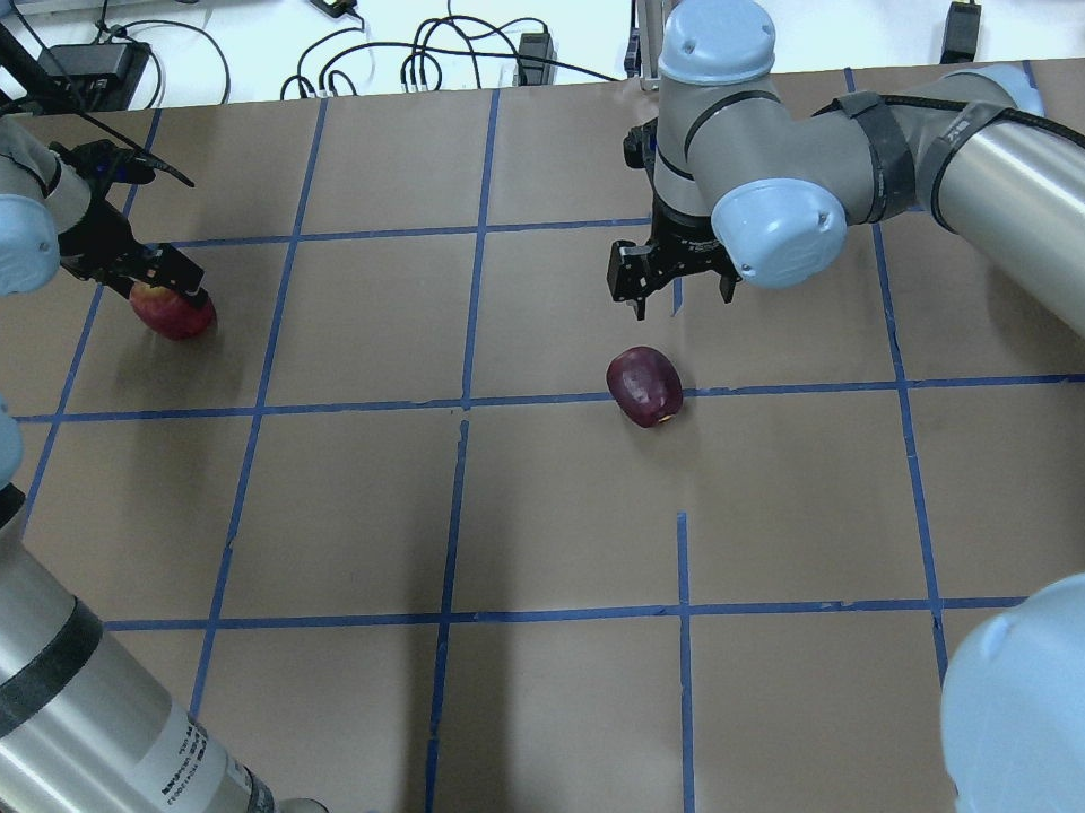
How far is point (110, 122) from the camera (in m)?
1.105
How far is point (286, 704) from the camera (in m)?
0.770
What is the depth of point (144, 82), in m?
1.238
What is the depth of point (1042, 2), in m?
1.210
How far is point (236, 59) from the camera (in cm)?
125.9
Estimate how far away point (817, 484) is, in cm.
83.2
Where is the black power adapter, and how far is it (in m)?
(106, 77), 1.225 m
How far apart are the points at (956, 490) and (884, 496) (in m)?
0.076
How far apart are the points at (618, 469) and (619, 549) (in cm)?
8.9
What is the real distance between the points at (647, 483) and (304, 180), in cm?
62.9
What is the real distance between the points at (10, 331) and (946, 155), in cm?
110.0
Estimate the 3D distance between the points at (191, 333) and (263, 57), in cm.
56.3
